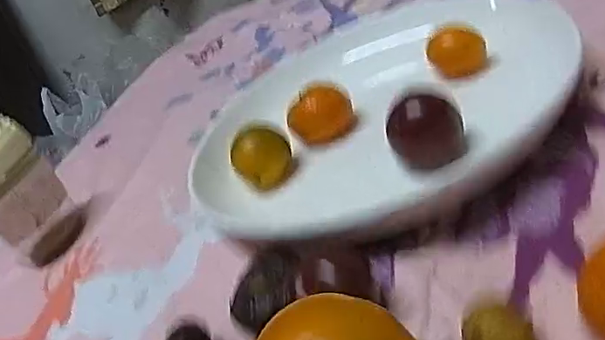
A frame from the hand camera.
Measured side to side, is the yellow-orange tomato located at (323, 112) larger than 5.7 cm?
no

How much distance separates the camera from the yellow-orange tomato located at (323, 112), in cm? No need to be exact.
approximately 33 cm

